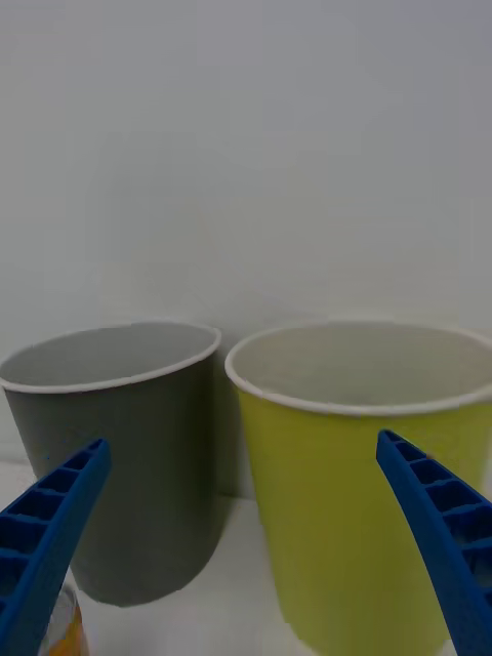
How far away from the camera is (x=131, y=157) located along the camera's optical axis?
420mm

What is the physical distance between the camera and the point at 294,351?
39.8 cm

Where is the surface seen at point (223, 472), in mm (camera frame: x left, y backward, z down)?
(26, -501, 179)

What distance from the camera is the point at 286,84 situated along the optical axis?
0.356m

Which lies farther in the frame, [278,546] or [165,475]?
[165,475]

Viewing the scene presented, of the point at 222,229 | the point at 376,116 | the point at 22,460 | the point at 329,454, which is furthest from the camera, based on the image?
the point at 22,460

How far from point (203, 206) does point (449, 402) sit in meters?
0.290

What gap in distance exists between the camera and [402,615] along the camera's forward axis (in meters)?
0.283

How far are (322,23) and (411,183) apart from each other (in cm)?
15.4

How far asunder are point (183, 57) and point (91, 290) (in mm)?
264

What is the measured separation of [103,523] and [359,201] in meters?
0.356

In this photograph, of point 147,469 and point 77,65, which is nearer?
point 147,469

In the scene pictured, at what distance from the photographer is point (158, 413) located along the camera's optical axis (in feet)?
1.049

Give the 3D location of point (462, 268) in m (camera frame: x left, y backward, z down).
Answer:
(-0.190, -0.348, -0.053)

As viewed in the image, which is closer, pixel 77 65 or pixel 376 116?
pixel 376 116

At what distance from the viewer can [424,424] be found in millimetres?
218

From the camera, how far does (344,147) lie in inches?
13.85

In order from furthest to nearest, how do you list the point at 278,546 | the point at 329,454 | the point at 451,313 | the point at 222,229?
1. the point at 222,229
2. the point at 451,313
3. the point at 278,546
4. the point at 329,454

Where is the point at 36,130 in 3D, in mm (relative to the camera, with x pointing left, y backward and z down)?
(234, -447, -223)

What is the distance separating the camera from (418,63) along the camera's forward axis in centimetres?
31.8

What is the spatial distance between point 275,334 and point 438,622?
25.9cm

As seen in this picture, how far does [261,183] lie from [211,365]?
0.583ft

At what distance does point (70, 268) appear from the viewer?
1.563 ft
